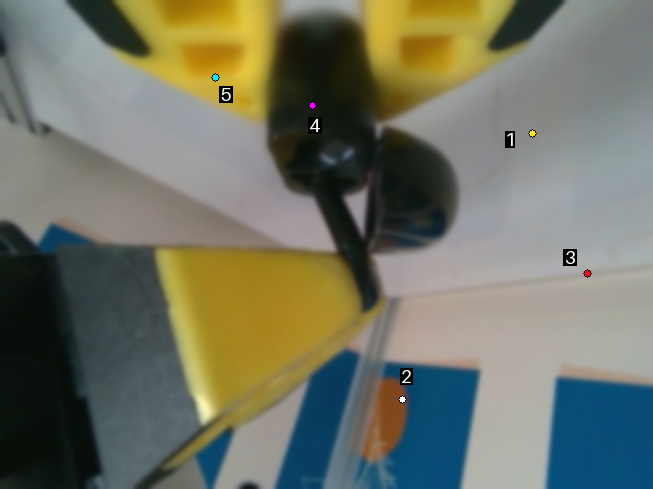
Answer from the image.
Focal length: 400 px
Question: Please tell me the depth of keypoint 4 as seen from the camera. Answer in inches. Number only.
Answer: 2.7

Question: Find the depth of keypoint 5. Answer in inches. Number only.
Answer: 2.8

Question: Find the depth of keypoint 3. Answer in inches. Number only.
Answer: 21.5

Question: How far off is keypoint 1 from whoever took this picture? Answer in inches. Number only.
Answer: 13.1

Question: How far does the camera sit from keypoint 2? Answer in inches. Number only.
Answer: 29.6

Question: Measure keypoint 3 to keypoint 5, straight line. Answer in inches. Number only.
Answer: 24.1

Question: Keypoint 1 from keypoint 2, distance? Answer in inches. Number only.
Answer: 22.4

